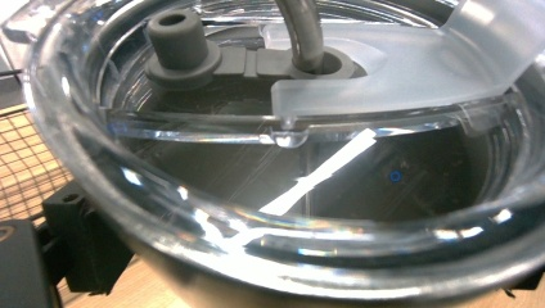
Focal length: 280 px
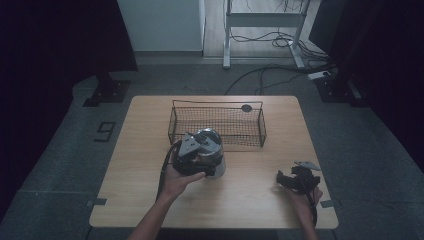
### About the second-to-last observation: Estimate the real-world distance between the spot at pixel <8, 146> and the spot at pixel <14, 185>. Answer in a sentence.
The segment joining the spot at pixel <8, 146> and the spot at pixel <14, 185> has a length of 70 mm.

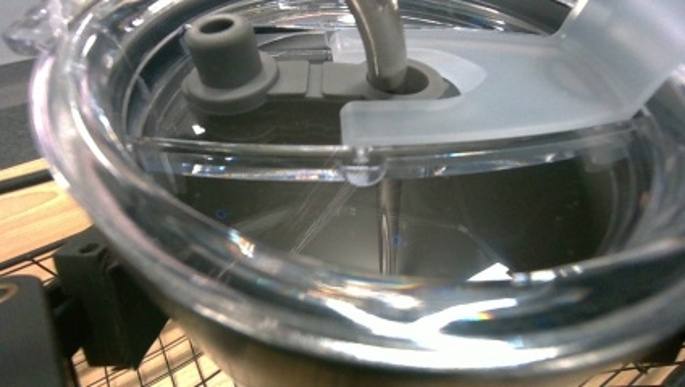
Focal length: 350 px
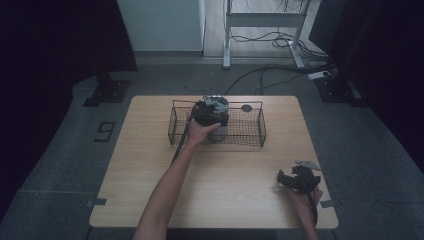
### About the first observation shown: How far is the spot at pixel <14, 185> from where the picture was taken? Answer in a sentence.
The spot at pixel <14, 185> is at a depth of 299 mm.

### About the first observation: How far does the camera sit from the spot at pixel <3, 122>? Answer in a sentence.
From the lens, the spot at pixel <3, 122> is about 363 mm away.

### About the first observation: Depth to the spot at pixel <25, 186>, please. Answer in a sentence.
The spot at pixel <25, 186> is at a depth of 299 mm.

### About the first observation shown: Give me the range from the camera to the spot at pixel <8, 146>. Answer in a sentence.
The spot at pixel <8, 146> is at a depth of 336 mm.

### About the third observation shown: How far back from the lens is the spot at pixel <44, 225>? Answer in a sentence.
The spot at pixel <44, 225> has a depth from the camera of 221 mm.

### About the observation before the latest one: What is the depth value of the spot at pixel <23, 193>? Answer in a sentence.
In camera coordinates, the spot at pixel <23, 193> has a depth of 236 mm.

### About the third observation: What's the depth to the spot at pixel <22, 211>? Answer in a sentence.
The spot at pixel <22, 211> appears at a camera distance of 227 mm.

